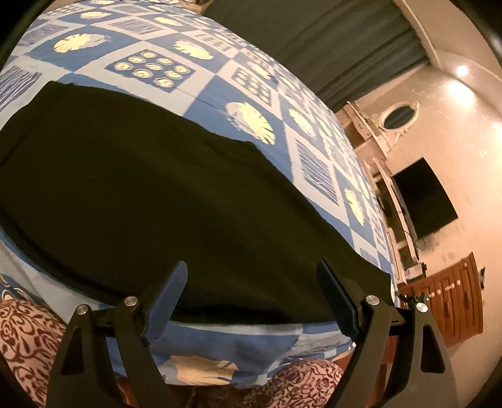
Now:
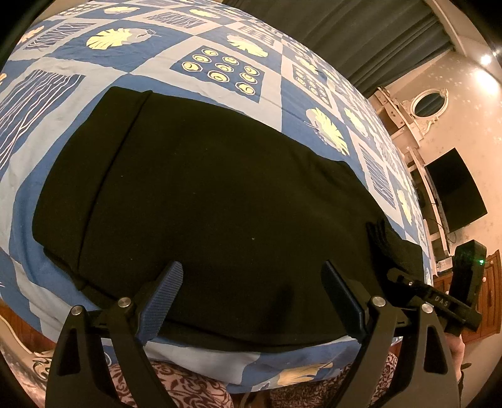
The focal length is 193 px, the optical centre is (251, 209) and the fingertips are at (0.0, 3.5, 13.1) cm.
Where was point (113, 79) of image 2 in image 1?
[59, 77]
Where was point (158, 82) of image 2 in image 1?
[90, 79]
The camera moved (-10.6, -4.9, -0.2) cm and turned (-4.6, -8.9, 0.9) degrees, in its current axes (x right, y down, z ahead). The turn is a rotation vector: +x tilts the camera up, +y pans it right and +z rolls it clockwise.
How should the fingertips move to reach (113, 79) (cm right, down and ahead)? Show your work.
Match in image 1: (59, 77)
Lens distortion: too large to triangulate
Estimated depth ≈ 14.3 cm
Right of the camera ≈ -16.4 cm
Down from the camera ≈ -15.5 cm
Offset = (right, down, depth) − fingertips = (-16.4, -15.5, 14.3) − (0.0, 3.5, 13.1) = (-16.4, -19.0, 1.2) cm
Between the fingers? no
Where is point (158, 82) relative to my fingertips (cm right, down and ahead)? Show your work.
Match in image 1: (90, 79)
Lens distortion: too large to triangulate
Estimated depth ≈ 17.7 cm
Right of the camera ≈ -11.4 cm
Down from the camera ≈ -15.6 cm
Offset = (right, down, depth) − fingertips = (-11.4, -15.6, 17.7) − (0.0, 3.5, 13.1) = (-11.4, -19.1, 4.6) cm
Between the fingers? no
